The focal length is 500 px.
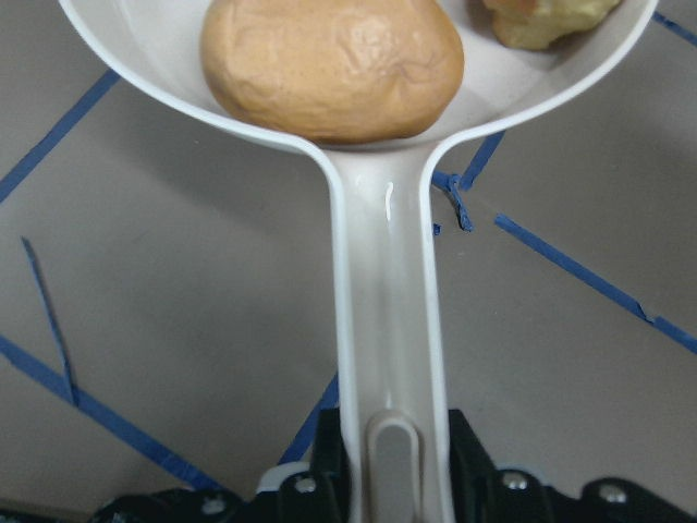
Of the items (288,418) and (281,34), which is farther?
(288,418)

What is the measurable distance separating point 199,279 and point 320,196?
9.4 cm

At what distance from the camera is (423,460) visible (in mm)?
140

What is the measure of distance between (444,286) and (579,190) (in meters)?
0.13

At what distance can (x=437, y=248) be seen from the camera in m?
0.34

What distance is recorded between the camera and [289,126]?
19.1 centimetres

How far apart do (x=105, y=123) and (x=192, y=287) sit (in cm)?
12.4

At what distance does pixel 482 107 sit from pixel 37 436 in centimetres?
28.1

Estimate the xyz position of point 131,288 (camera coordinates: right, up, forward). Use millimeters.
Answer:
(-131, -15, 300)

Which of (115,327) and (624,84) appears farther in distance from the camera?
(624,84)

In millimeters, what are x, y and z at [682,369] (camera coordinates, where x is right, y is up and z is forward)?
(222, -71, 337)

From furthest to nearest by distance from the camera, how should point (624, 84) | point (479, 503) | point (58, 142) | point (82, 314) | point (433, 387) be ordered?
point (624, 84)
point (58, 142)
point (82, 314)
point (433, 387)
point (479, 503)

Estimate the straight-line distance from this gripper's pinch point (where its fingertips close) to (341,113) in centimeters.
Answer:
11.8

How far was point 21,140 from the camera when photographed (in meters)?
0.32

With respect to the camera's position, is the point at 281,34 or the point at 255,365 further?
the point at 255,365

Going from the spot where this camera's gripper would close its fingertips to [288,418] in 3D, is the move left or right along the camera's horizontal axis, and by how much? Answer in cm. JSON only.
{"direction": "left", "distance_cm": 4.9}

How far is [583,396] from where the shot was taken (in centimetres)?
32.2

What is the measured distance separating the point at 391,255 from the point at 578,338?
0.23 meters

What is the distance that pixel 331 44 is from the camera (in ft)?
0.62

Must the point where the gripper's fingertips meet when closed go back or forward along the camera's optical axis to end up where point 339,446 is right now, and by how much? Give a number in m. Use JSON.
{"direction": "back", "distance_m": 0.031}

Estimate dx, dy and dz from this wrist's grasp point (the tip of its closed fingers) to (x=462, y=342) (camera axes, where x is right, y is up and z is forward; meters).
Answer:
(0.058, 0.007, 0.160)

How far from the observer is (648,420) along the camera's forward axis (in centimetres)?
32.4

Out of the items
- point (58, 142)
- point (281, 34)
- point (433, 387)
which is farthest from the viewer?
point (58, 142)

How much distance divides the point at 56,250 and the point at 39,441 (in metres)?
0.11

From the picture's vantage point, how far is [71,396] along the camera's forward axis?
10.99 inches

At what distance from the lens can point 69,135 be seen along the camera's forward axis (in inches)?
12.65

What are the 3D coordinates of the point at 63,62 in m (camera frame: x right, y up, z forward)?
(-0.191, 0.134, 0.335)
